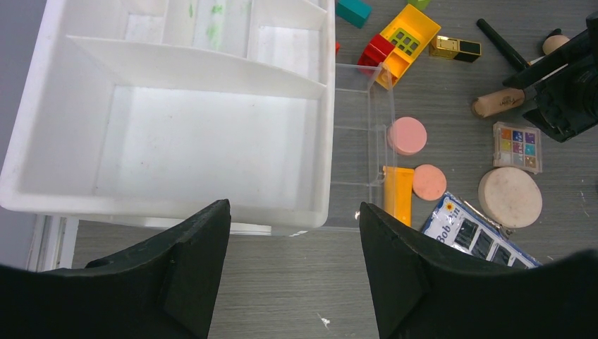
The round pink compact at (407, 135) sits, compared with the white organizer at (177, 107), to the right in the photo.
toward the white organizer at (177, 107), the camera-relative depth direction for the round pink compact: closer
